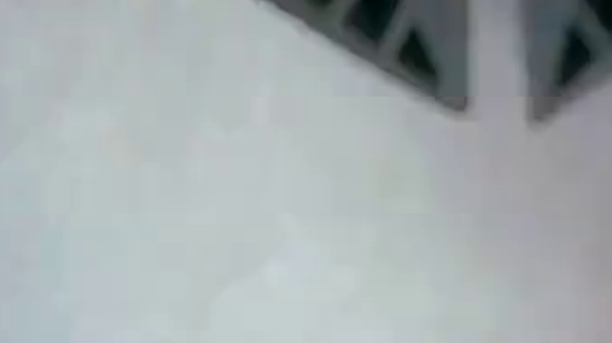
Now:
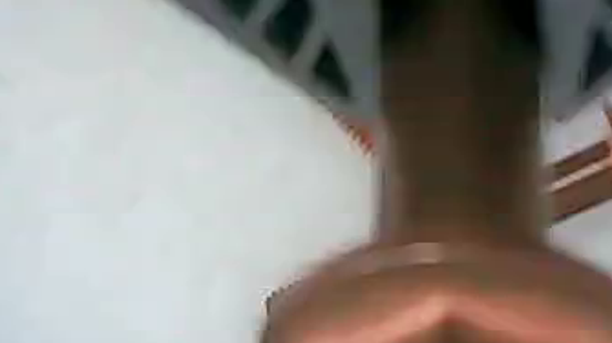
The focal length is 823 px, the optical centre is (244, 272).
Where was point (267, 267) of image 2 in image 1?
[12, 245]
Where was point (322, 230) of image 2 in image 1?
[95, 144]
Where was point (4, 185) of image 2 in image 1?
out of view
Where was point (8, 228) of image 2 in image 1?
out of view
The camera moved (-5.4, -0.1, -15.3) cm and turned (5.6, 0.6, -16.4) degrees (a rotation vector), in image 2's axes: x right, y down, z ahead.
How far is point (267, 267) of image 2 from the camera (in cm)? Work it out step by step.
In image 1: (12, 245)
Lens distortion: small
Corrected for the turn = (12, 245) rotated by (-5.6, -0.6, 16.4) degrees = (9, 259)
Disparity in x = 9 − 267 = -258 px
Pixels from centre = 9 − 244 = -235 px
Depth = (focal length × move right − pixels from centre × move ahead) / disparity = (823 × (-5.4) − (-235) × (-15.3)) / (-258) = (-4444.2 − 3595.5) / (-258) = -8039.7 / (-258) = 31.2 cm
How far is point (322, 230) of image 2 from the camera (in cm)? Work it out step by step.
In image 1: (95, 144)
Lens distortion: small
Corrected for the turn = (95, 144) rotated by (-5.6, -0.6, 16.4) degrees = (119, 187)
Disparity in x = 119 − 322 = -203 px
Pixels from centre = 119 − 244 = -125 px
Depth = (focal length × move right − pixels from centre × move ahead) / disparity = (823 × (-5.4) − (-125) × (-15.3)) / (-203) = (-4444.2 − 1912.5) / (-203) = -6356.7 / (-203) = 31.3 cm
